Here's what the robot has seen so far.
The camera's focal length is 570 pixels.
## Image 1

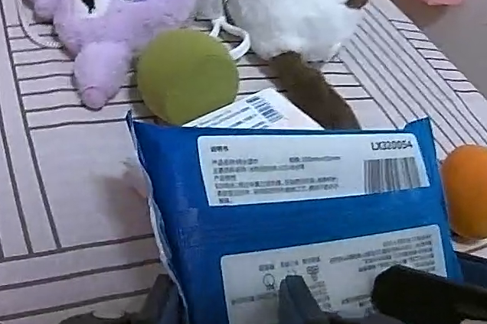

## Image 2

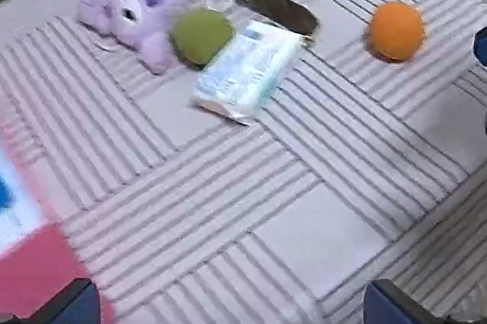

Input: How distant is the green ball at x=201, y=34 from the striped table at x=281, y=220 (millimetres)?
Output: Straight line: 146 millimeters.
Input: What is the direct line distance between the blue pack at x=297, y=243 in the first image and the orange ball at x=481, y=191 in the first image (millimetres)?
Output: Close to 105 millimeters.
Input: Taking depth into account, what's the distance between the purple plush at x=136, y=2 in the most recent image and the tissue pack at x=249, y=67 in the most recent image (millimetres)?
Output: Straight line: 104 millimeters.
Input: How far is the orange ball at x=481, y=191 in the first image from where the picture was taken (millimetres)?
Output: 229 millimeters, roughly.
